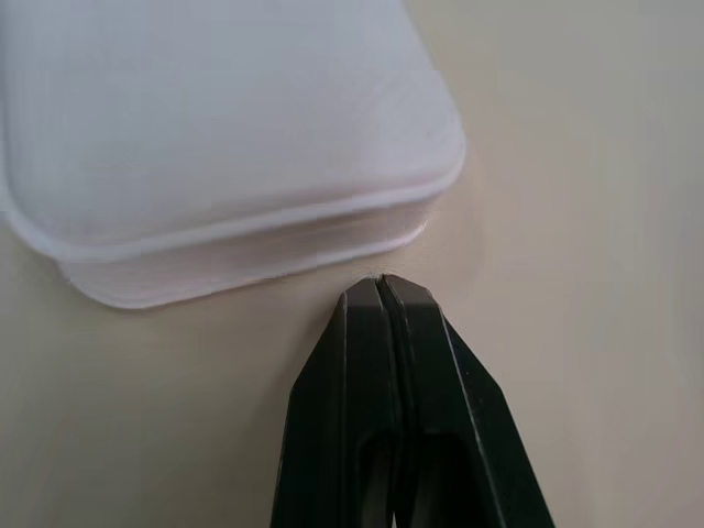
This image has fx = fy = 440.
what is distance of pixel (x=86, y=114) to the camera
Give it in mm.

Looks like 76 millimeters.

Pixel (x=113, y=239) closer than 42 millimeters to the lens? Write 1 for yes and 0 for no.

0

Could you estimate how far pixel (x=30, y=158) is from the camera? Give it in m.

It's 0.071 meters away.

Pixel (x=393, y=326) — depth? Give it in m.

Approximately 0.070 meters.

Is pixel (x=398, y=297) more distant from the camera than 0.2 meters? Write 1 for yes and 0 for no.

0

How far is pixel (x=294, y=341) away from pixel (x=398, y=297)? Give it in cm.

~3.0 centimeters

